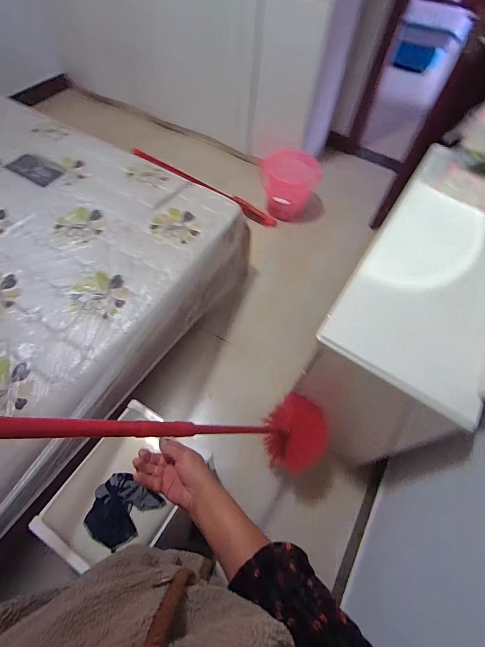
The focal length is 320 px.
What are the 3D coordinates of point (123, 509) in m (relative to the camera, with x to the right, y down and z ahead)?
(-0.314, 0.489, 0.854)

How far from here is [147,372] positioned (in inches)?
41.73

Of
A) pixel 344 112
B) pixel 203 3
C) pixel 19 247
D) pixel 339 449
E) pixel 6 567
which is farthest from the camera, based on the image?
pixel 344 112

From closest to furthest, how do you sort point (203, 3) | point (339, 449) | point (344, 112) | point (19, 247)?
1. point (19, 247)
2. point (339, 449)
3. point (203, 3)
4. point (344, 112)

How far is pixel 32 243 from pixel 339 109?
7.143ft

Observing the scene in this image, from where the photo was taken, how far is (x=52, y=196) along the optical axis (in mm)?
1376

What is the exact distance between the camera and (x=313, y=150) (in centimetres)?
235.6

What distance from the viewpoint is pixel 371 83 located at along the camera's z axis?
7.238 ft

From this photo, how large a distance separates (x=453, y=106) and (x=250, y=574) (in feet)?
6.35

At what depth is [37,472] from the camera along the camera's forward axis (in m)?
0.70

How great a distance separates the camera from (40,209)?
133.7 centimetres

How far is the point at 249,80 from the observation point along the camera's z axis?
1.95 m

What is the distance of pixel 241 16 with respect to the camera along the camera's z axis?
5.722 feet

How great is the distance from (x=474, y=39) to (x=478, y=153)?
715 mm

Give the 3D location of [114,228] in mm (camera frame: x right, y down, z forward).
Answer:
(-515, -382, 1306)

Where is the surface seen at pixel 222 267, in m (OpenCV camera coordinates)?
(-0.090, -0.247, 1.427)

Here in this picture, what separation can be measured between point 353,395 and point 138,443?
0.97 meters

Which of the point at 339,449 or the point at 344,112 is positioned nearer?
the point at 339,449

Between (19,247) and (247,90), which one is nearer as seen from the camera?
(19,247)

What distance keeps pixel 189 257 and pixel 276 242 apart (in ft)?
3.37

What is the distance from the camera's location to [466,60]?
4.415 ft

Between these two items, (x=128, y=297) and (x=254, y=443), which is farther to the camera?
(x=254, y=443)

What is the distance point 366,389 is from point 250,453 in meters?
0.58
